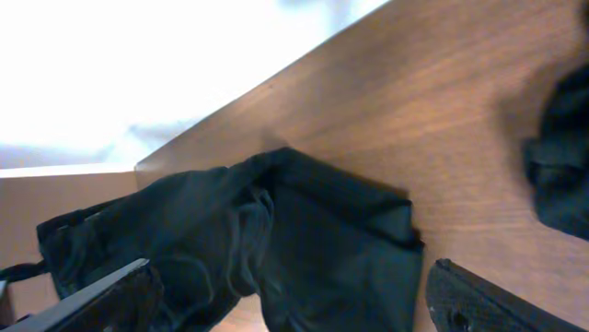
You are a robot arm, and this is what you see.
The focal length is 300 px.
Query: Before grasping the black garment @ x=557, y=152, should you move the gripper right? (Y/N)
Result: Y
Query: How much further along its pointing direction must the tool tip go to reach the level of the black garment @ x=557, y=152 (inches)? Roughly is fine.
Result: 4 in
